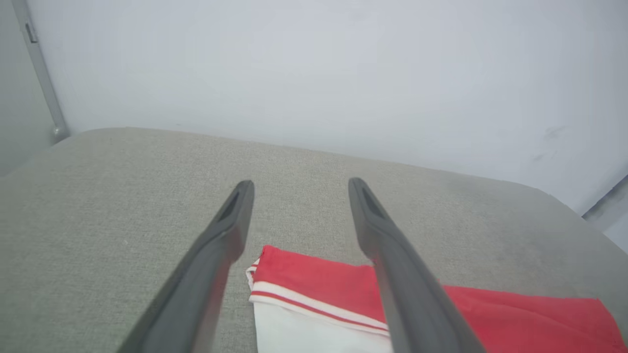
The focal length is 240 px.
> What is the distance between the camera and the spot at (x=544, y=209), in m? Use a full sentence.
In this image, the depth of the spot at (x=544, y=209) is roughly 0.507 meters.
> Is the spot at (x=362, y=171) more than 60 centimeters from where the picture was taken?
No
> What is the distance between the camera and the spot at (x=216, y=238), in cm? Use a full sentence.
Seen from the camera, the spot at (x=216, y=238) lies at a depth of 7.4 centimeters.
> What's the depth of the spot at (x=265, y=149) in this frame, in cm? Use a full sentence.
Relative to the camera, the spot at (x=265, y=149) sits at a depth of 46.2 centimeters.
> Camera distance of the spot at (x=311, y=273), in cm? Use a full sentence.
The distance from the camera to the spot at (x=311, y=273) is 24.3 centimeters.
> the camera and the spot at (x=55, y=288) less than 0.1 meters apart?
No
